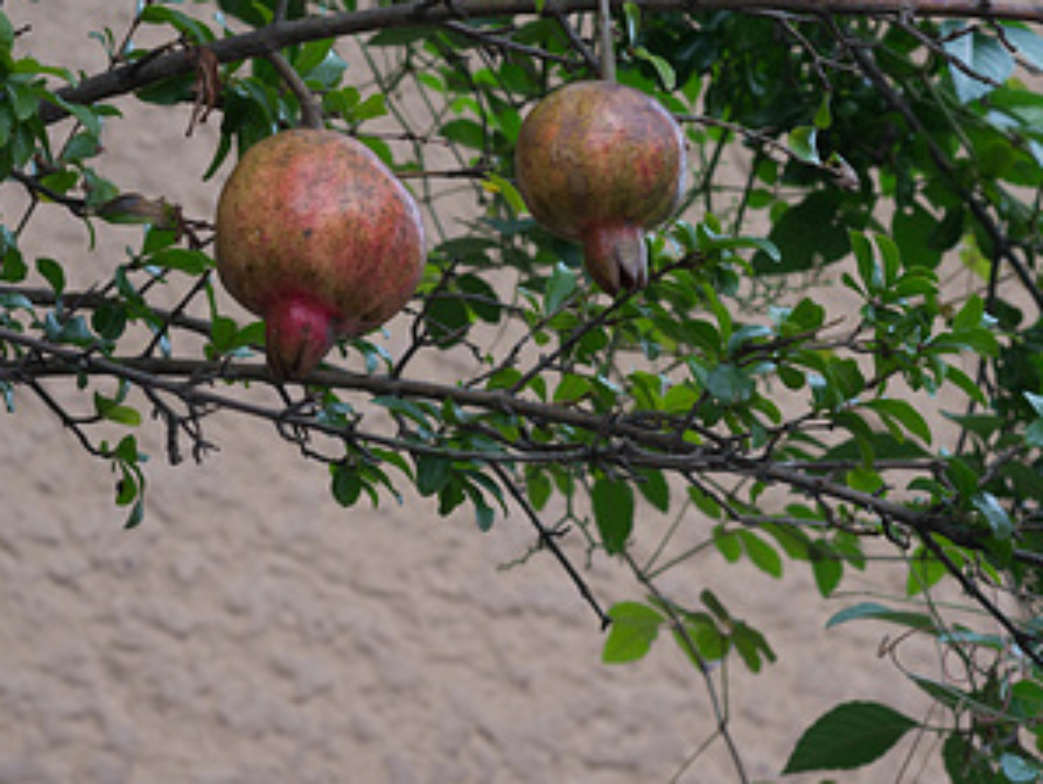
[INFO] sensor-to-pomegranate near (316, 243) distance: 1.34 metres.
[INFO] the pomegranate near (316, 243) grasp width: 0.08 metres.
